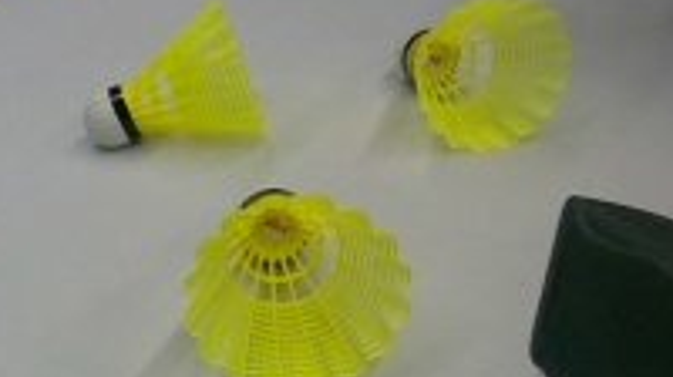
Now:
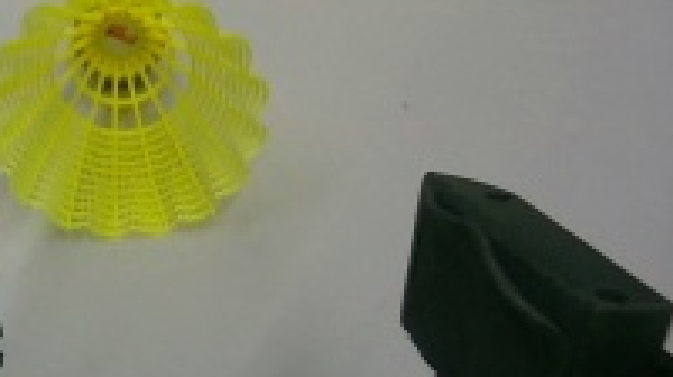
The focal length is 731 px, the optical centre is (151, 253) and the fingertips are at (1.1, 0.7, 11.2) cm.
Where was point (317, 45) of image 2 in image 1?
[439, 231]
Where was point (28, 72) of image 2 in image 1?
[213, 259]
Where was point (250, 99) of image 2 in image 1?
[395, 280]
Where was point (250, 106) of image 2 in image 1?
[395, 285]
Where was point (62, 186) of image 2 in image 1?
[235, 348]
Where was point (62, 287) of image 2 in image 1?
out of view
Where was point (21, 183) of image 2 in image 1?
[206, 345]
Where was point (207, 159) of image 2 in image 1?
[356, 327]
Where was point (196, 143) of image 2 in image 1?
[345, 314]
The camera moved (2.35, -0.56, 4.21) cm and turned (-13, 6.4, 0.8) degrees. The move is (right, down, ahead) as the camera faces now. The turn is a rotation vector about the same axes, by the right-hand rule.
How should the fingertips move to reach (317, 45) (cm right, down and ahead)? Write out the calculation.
In image 1: (439, 231)
Lens distortion: small
Corrected for the turn = (439, 231) rotated by (13, -6.4, -0.8) degrees = (354, 61)
Parallax in x = 354 - 317 = 37 px
Pixels from centre = 354 - 151 = 203 px
Depth = (focal length * move right - pixels from centre * move ahead) / parallax = (731 * 2.35 - 203 * 4.21) / 37 = (1717.85 - 854.63) / 37 = 863.22 / 37 = 23.3 cm
Right of the camera = (x - centre x) * depth / focal length = (317 - 151) * 23.3 / 731 = 5.3 cm
Down from the camera = (y - centre y) * depth / focal length = (45 - 253) * 23.3 / 731 = -6.6 cm
From the fingertips = (right, down, depth) - fingertips = (5.3, -6.6, 23.3) - (1.1, 0.7, 11.2) = (4.2, -7.3, 12.1) cm
Between the fingers? no
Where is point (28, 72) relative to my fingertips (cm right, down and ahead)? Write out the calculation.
In image 1: (213, 259)
Lens distortion: small
Corrected for the turn = (213, 259) rotated by (13, -6.4, -0.8) degrees = (130, 90)
Parallax in x = 130 - 28 = 102 px
Pixels from centre = 130 - 151 = -21 px
Depth = (focal length * move right - pixels from centre * move ahead) / parallax = (731 * 2.35 - (-21) * 4.21) / 102 = (1717.85 - (-88.41)) / 102 = 1806.26 / 102 = 17.7 cm
Right of the camera = (x - centre x) * depth / focal length = (28 - 151) * 17.7 / 731 = -3.0 cm
Down from the camera = (y - centre y) * depth / focal length = (72 - 253) * 17.7 / 731 = -4.4 cm
From the fingertips = (right, down, depth) - fingertips = (-3.0, -4.4, 17.7) - (1.1, 0.7, 11.2) = (-4.1, -5.1, 6.5) cm
Between the fingers? no
